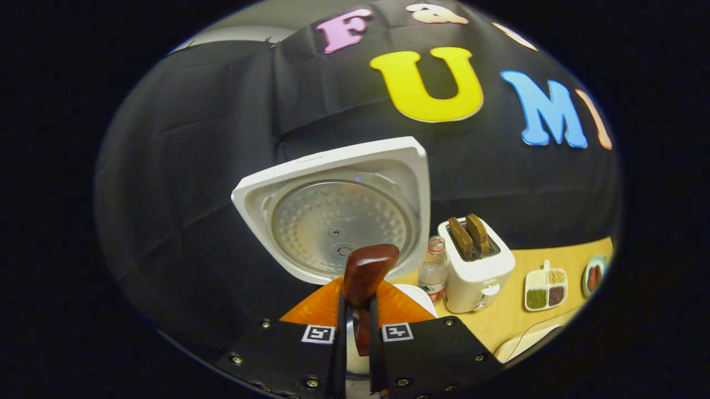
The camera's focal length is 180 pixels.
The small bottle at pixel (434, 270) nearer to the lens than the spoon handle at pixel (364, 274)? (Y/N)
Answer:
N
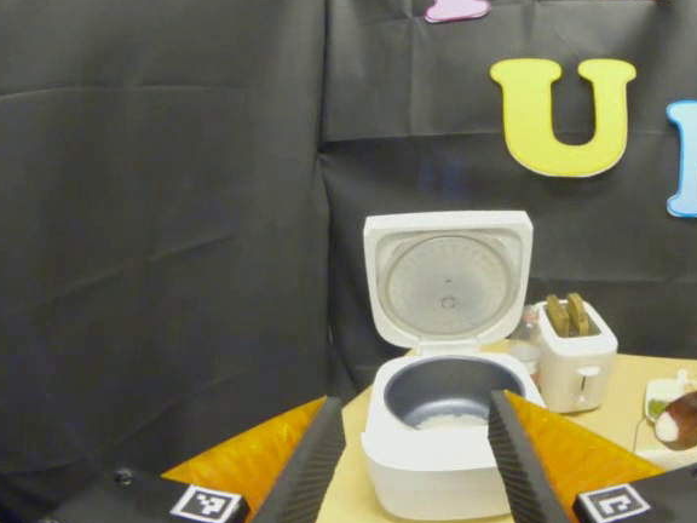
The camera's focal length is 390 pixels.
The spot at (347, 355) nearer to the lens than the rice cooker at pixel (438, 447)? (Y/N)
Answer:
N
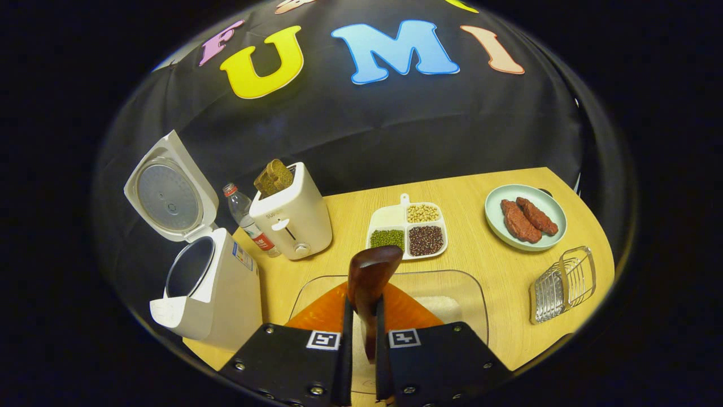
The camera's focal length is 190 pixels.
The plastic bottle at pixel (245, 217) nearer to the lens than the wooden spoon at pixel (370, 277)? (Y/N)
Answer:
N
